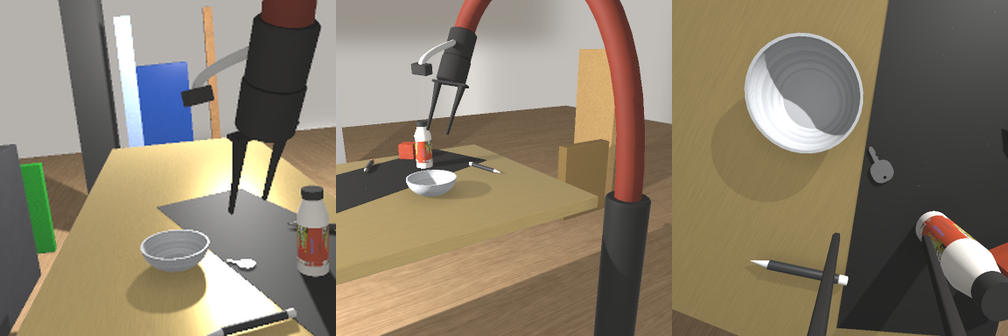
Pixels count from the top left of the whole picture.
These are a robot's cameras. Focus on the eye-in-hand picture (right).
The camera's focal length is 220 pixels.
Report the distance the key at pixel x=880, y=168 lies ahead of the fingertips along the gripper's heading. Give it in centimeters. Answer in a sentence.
Looking down the gripper's axis, the fingertips are behind the key at pixel x=880, y=168 by 11.4 centimeters.
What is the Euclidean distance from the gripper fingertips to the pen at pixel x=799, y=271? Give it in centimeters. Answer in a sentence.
The pen at pixel x=799, y=271 is located 15.8 centimeters from the end effector's fingertips.
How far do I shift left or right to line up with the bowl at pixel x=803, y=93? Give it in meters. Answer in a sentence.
I need to move sideways to line up with the bowl at pixel x=803, y=93, and the move is 0.081 meters left.
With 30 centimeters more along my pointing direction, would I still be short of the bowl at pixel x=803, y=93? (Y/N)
N
